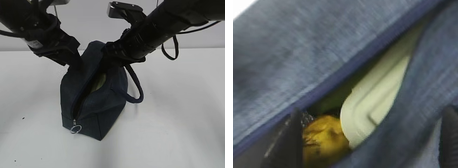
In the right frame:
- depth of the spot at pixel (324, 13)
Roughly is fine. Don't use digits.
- fourteen centimetres
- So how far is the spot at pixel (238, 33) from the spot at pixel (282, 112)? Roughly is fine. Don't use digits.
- four centimetres
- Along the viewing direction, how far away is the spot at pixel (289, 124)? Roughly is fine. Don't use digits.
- eleven centimetres
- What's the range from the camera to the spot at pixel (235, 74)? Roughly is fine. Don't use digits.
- sixteen centimetres
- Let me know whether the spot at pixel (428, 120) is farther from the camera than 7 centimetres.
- yes
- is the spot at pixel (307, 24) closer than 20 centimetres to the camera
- yes
